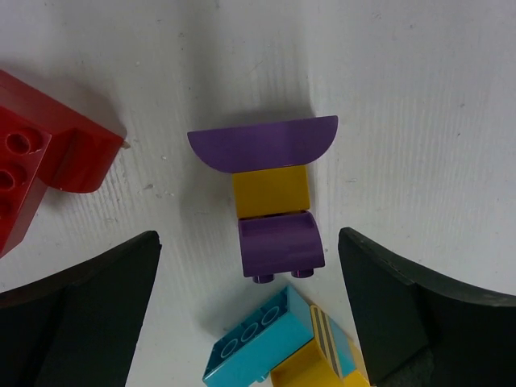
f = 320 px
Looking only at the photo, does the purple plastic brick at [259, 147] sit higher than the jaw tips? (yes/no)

Yes.

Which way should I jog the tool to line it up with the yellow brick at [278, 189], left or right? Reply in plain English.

Measured against the claw, the yellow brick at [278, 189] lies right.

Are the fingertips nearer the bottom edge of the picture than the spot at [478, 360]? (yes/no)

No.

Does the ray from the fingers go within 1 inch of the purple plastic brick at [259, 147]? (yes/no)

no

